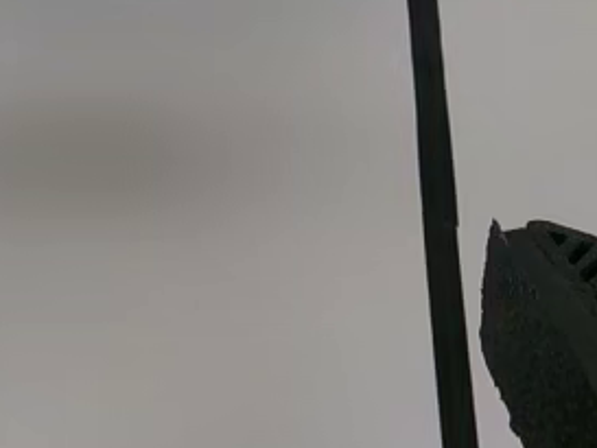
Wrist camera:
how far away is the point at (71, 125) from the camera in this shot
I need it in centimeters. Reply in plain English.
The point at (71, 125) lies at roughly 48.2 cm from the camera.
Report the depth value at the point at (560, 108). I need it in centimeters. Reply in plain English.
The depth at the point at (560, 108) is 50.6 cm.
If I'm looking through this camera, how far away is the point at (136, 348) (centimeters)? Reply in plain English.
The point at (136, 348) lies at roughly 43.5 cm from the camera.
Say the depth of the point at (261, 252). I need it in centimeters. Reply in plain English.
Relative to the camera, the point at (261, 252) sits at a depth of 45.9 cm.
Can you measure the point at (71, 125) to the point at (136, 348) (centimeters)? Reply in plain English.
A string stretched from the point at (71, 125) to the point at (136, 348) would measure 13.7 cm.
